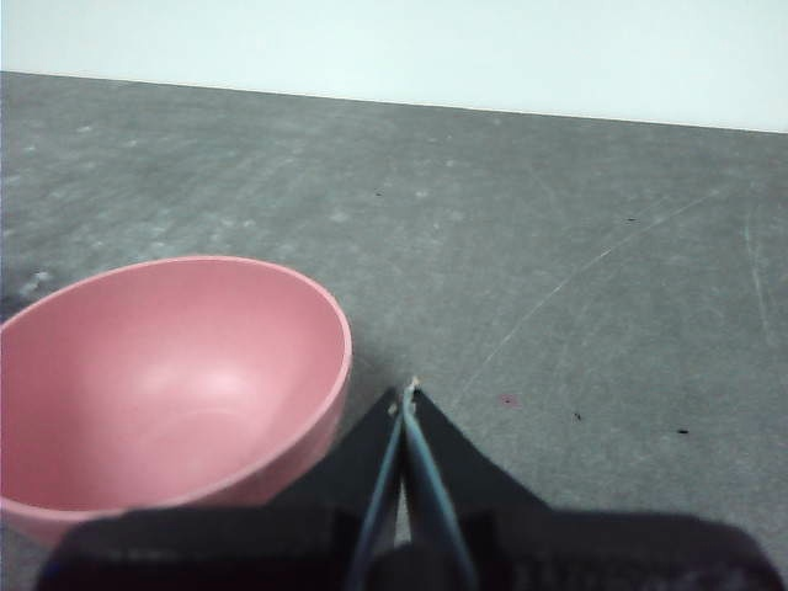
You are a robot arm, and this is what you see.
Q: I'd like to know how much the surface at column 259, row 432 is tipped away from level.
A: 16°.
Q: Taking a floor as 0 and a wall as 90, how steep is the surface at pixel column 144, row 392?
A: 54°.
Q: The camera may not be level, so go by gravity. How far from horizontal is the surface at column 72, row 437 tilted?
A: 60°.
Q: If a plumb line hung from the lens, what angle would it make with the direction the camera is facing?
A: 54°.
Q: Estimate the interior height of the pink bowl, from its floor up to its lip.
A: 7.6 cm.
